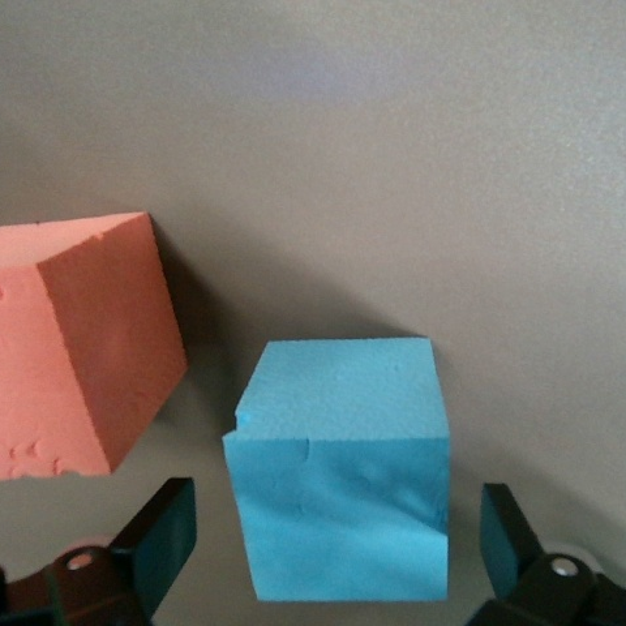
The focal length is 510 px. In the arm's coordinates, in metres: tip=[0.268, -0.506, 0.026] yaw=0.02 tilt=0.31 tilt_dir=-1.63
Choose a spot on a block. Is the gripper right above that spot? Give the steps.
Block: at (67, 351)
Going straight down, the gripper lands at: (338, 509)
Offset right in the image ≈ -0.061 m
Offset up in the image ≈ 0.068 m
Image right, in the arm's axes = (cos(yaw), sin(yaw)) = (cos(0.02), sin(0.02)) = (1.000, 0.020)
Image up, in the arm's axes = (-sin(yaw), cos(yaw)) = (-0.020, 1.000)
Move = offset right × image right + offset up × image up = -0.061 × (1.000, 0.020) + 0.068 × (-0.020, 1.000) = (-0.062, 0.067) m
Target = tip + move = (0.268, -0.506) + (-0.062, 0.067) = (0.206, -0.439) m
Length of the move = √((-0.062)² + 0.067²) = 0.091 m
Lined up (within 0.02 m)? 0.091 ≥ 0.02, so no
